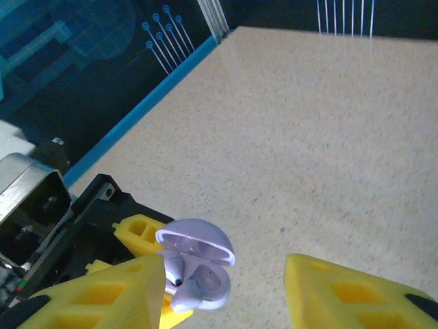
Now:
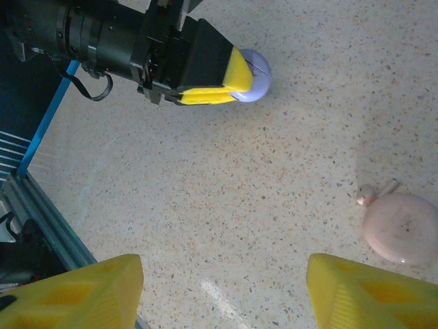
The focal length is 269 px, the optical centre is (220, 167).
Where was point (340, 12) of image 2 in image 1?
[393, 195]
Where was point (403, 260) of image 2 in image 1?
out of view
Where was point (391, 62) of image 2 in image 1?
out of view
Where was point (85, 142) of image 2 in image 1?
hidden
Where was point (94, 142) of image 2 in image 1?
hidden
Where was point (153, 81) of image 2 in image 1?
moved
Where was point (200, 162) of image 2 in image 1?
[245, 286]
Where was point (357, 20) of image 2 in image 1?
[408, 208]
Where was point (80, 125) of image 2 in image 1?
hidden
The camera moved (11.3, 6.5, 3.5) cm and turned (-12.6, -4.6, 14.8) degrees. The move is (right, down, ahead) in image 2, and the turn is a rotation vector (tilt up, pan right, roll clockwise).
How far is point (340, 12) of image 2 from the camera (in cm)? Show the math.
Match in image 1: (393, 195)
Lens distortion: small
Corrected for the turn = (393, 195) rotated by (12.6, 4.6, -14.8) degrees = (423, 84)
Shift in x = 423 − 340 = 83 px
Pixels from centre = 423 − 220 = 203 px
Depth = (focal length × move right − pixels from centre × move ahead) / shift = (269 × 11.3 − 203 × 3.5) / 83 = (3039.7 − 710.5) / 83 = 2329.2 / 83 = 28.1 cm
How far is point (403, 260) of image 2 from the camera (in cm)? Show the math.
Match in image 1: out of view, so can't triangulate
Depth ≈ 17.9 cm
